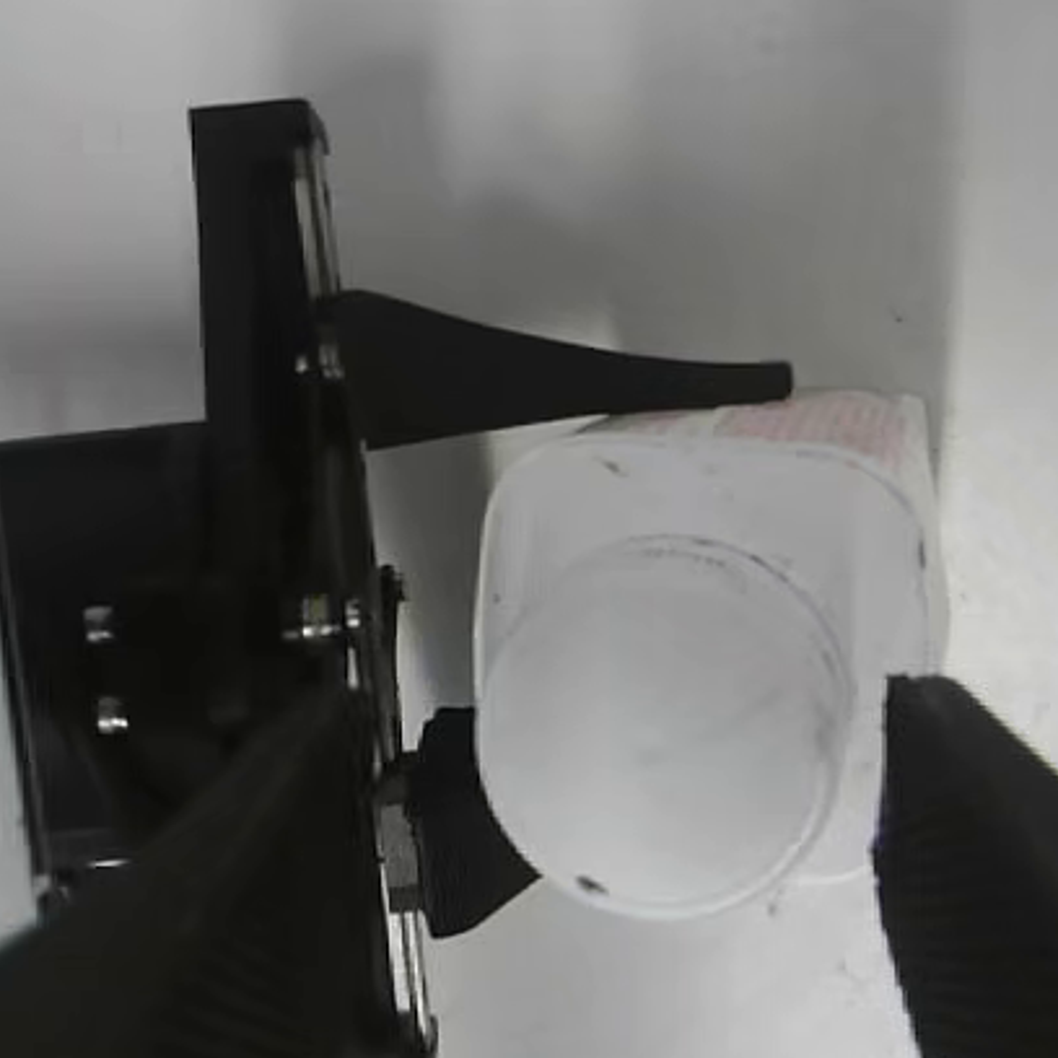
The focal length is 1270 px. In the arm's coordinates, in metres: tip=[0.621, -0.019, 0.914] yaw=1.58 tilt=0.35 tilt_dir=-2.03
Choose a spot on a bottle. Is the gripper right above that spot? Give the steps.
Bottle: pixel (701, 530)
Spot straight below the gripper: (635, 764)
Error right in the image ≈ 0.001 m
Error up in the image ≈ 0.017 m
Image right, in the arm's axes = (cos(yaw), sin(yaw)) = (cos(1.58), sin(1.58)) = (-0.009, 1.000)
Image up, in the arm's axes = (-sin(yaw), cos(yaw)) = (-1.000, -0.009)
Move = error right · image right + error up · image up = 0.001 · (-0.009, 1.000) + 0.017 · (-1.000, -0.009) = (-0.017, 0.001) m
Target = tip + move = (0.621, -0.019) + (-0.017, 0.001) = (0.604, -0.018) m
Length of the move = √((-0.017)² + 0.001²) = 0.017 m
Lined up (within 0.02 m)? 0.017 < 0.02, so yes
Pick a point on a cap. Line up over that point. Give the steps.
Cap: pixel (667, 724)
Spot straight below the gripper: (635, 764)
Error right in the image ≈ 0.003 m
Error up in the image ≈ 0.004 m
Image right, in the arm's axes = (cos(yaw), sin(yaw)) = (cos(1.58), sin(1.58)) = (-0.009, 1.000)
Image up, in the arm's axes = (-sin(yaw), cos(yaw)) = (-1.000, -0.009)
Move = error right · image right + error up · image up = 0.003 · (-0.009, 1.000) + 0.004 · (-1.000, -0.009) = (-0.004, 0.003) m
Target = tip + move = (0.621, -0.019) + (-0.004, 0.003) = (0.617, -0.016) m
Length of the move = √((-0.004)² + 0.003²) = 0.005 m
Lined up before the move (within 0.02 m)? 0.005 < 0.02, so yes
